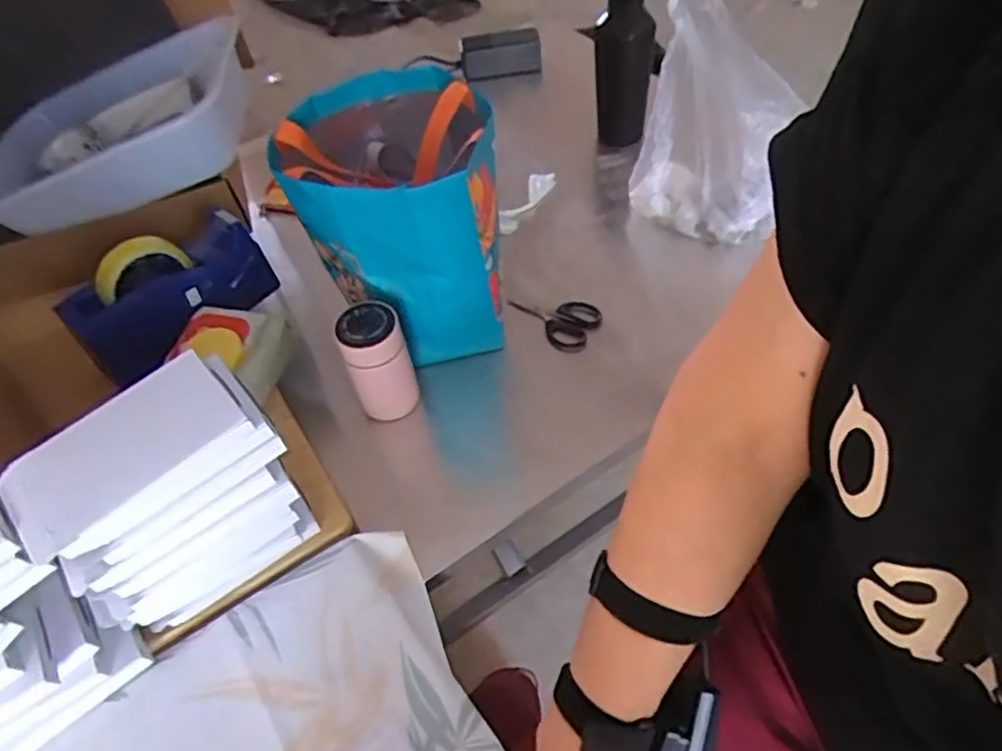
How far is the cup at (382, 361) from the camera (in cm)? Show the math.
Edges: (359, 302), (396, 420)
Physical span ≈ 12.8 cm
Span in pixels = √((396 - 359)² + (420 - 302)²) = 124 px
Focal length ≈ 700 px
Distance from the camera = focal length · physical span / span in pixels = 700 · 12.8 / 124 = 72.3 cm
